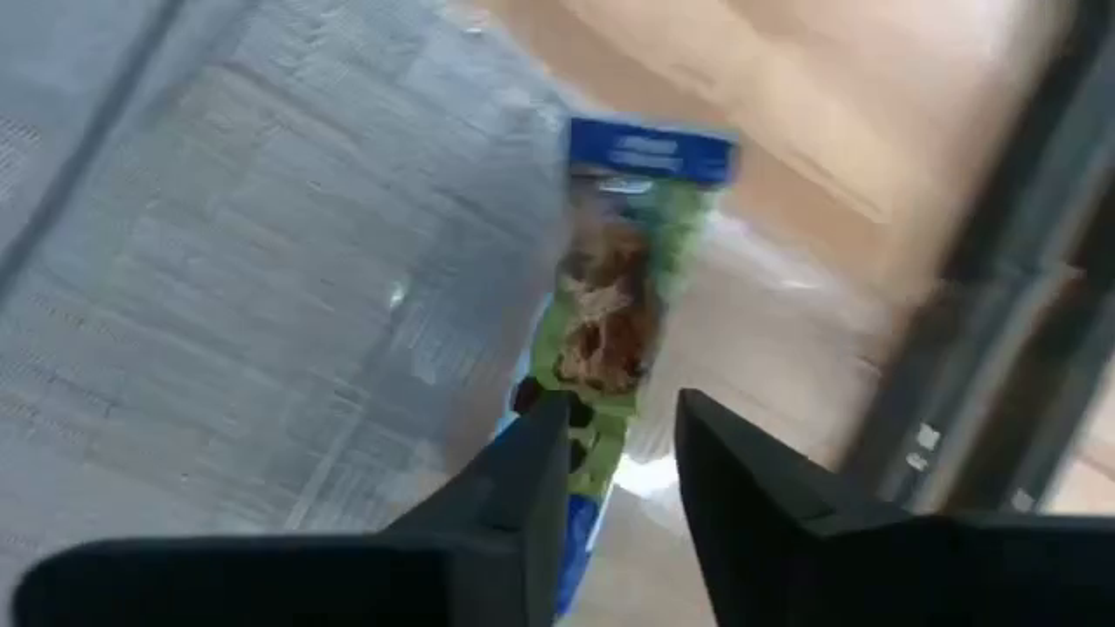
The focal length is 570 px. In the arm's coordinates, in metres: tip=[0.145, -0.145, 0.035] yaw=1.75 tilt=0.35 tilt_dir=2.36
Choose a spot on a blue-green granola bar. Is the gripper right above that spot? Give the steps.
Blue-green granola bar: at (621, 277)
Spot straight below the gripper: (548, 348)
Gap right in the image: about 0.007 m
Gap up in the image: about 0.024 m
Image right, in the arm's axes = (cos(yaw), sin(yaw)) = (cos(1.75), sin(1.75)) = (-0.178, 0.984)
Image up, in the arm's axes = (-sin(yaw), cos(yaw)) = (-0.984, -0.178)
Move = gap right * image right + gap up * image up = 0.007 * (-0.178, 0.984) + 0.024 * (-0.984, -0.178) = (-0.025, 0.003) m
Goal = tip + move = (0.145, -0.145) + (-0.025, 0.003) = (0.120, -0.142) m
Distance to move = sqrt((-0.025)^2 + 0.003^2) = 0.025 m
Lined up (within 0.02 m)? 0.025 >= 0.02, so no
